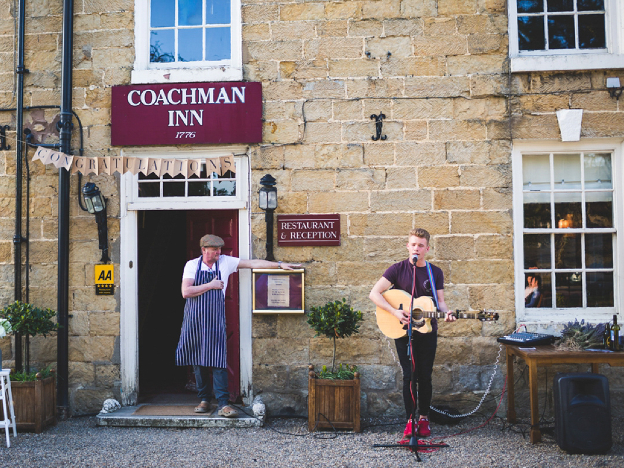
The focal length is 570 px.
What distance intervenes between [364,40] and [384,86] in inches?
21.0

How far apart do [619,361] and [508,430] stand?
45.1 inches

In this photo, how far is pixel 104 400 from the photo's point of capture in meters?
5.84

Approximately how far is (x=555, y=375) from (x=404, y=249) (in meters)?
1.78

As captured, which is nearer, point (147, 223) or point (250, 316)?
point (250, 316)

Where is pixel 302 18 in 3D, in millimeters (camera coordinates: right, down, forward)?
(-104, -2240, 5937)

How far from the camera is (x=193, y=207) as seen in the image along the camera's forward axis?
19.8ft

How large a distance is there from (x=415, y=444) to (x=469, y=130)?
3.10m

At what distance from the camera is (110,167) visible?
5.45m

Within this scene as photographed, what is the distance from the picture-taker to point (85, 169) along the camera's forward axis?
17.9 feet

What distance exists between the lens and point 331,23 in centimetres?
592

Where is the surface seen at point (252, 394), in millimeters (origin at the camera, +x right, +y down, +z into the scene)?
(-612, 1645, 5842)

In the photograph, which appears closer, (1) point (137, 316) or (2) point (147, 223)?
(1) point (137, 316)

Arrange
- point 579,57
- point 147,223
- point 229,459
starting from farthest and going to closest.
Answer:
point 147,223
point 579,57
point 229,459

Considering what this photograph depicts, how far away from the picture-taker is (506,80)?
582 centimetres

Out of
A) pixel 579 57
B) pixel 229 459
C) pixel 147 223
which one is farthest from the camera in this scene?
pixel 147 223

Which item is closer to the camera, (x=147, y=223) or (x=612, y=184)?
(x=612, y=184)

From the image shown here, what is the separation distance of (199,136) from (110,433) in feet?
9.88

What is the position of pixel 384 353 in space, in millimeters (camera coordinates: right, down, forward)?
(730, 1199, 5778)

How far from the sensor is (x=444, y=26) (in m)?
5.87

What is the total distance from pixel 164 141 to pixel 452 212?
305 centimetres

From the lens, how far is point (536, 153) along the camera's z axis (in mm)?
5923

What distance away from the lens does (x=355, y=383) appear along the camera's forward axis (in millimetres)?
5160
